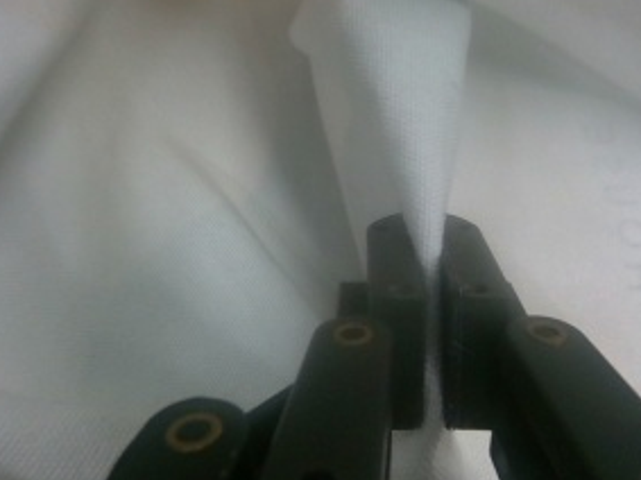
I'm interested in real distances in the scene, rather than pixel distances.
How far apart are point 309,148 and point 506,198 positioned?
7.0cm

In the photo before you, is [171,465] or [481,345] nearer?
[171,465]

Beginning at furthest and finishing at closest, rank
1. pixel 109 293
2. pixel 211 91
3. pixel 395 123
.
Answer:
1. pixel 211 91
2. pixel 109 293
3. pixel 395 123

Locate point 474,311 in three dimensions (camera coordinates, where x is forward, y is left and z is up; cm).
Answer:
(7.3, -2.4, -1.1)

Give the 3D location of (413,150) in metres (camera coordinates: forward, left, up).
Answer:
(0.099, -0.019, 0.018)

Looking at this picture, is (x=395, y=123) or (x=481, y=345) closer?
(x=481, y=345)

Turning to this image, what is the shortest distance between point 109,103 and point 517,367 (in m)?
0.131

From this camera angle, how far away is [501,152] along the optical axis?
0.167 m

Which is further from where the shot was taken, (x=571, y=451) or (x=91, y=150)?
(x=91, y=150)

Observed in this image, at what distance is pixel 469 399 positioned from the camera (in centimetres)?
7.5

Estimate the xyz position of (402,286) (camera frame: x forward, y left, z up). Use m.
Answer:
(0.080, -0.014, -0.008)

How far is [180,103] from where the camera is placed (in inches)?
5.84

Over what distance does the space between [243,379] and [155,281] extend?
3.3cm

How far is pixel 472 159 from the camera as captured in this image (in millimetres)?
168

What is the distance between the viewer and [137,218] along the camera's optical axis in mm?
133

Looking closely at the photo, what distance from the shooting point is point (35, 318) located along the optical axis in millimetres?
120

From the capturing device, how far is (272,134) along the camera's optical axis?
151 millimetres

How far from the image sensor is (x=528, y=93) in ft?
0.561

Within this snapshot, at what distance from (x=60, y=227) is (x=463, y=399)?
0.347 feet

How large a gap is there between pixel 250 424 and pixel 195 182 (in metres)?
0.090

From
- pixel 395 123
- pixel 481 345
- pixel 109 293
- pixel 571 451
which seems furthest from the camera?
pixel 109 293

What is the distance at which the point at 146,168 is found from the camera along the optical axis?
0.456ft

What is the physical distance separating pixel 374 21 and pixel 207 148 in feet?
0.206
